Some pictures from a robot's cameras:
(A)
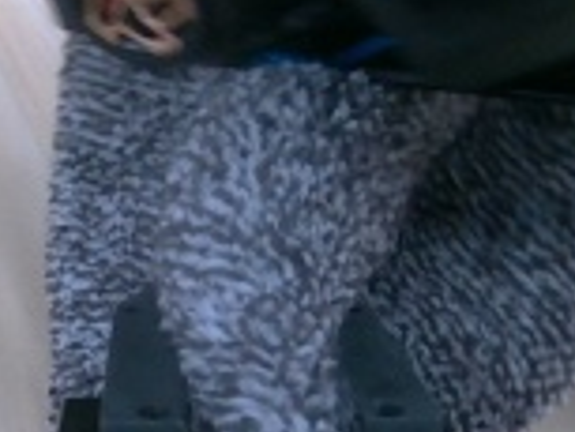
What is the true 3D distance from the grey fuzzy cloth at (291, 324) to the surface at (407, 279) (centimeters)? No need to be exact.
Around 3 centimeters

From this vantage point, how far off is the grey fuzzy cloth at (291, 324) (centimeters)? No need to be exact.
Around 8 centimeters

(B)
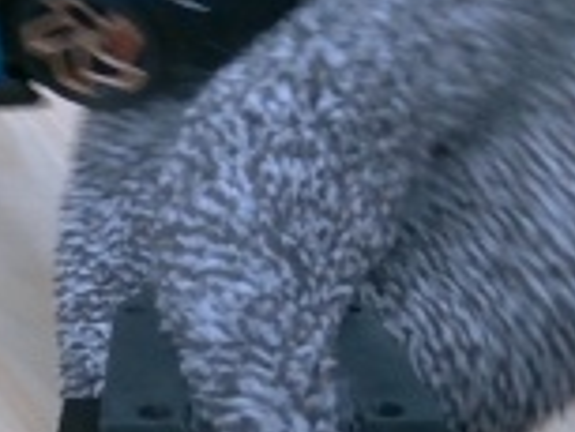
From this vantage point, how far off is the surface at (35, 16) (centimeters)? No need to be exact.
Around 11 centimeters

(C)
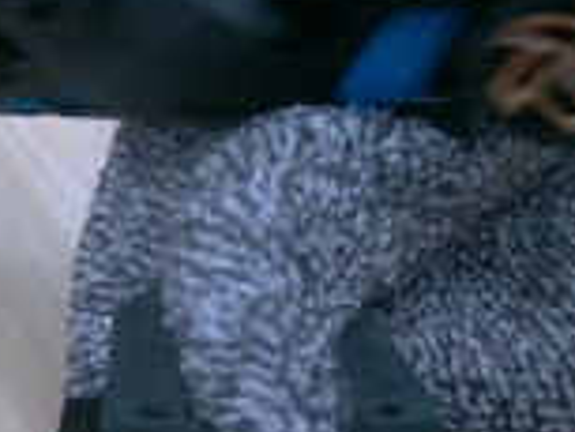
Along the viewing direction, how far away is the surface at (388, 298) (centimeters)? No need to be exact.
Around 10 centimeters

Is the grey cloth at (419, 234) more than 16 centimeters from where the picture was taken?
No

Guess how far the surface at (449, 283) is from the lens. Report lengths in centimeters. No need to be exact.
Around 11 centimeters

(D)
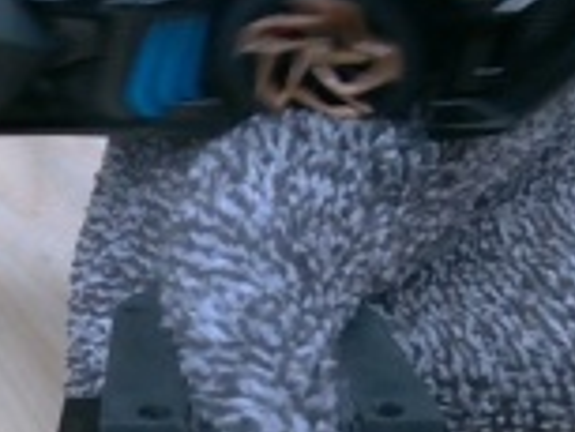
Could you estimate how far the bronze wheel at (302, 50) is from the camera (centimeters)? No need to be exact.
Around 10 centimeters

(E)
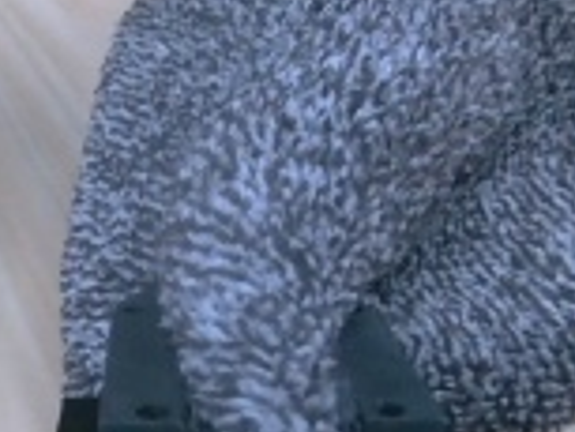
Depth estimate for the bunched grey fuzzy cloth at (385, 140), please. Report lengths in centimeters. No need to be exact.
Around 10 centimeters

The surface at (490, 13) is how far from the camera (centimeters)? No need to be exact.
Around 11 centimeters

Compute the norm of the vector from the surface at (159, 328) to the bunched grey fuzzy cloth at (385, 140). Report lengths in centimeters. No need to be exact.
Around 3 centimeters

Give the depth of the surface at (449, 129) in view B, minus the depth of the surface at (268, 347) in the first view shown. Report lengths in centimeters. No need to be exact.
2 centimeters

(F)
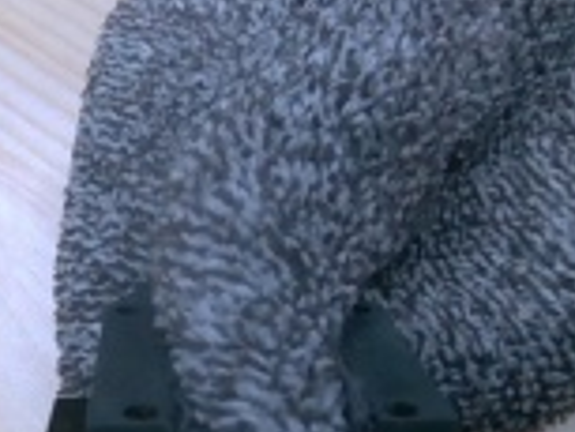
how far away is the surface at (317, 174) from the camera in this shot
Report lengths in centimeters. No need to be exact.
Around 9 centimeters

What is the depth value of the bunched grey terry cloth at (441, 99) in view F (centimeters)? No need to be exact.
Around 10 centimeters

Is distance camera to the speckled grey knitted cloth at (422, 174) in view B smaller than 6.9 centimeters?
No

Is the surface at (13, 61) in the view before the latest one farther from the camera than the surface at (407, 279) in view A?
Yes

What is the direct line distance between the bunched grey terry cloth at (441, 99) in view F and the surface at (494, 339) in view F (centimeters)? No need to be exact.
Around 3 centimeters

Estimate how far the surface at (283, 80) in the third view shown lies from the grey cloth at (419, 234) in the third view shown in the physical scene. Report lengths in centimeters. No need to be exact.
Around 2 centimeters

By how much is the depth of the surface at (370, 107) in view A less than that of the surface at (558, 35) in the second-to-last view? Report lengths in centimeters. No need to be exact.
3 centimeters

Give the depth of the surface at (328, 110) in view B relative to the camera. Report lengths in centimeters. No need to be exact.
Around 10 centimeters

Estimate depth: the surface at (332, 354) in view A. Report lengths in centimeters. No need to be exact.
Around 9 centimeters

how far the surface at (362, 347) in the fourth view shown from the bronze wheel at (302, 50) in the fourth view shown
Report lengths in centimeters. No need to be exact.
Around 3 centimeters

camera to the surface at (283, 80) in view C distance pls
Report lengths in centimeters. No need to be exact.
Around 9 centimeters

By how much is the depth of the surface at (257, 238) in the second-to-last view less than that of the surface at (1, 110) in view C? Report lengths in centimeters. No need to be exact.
3 centimeters

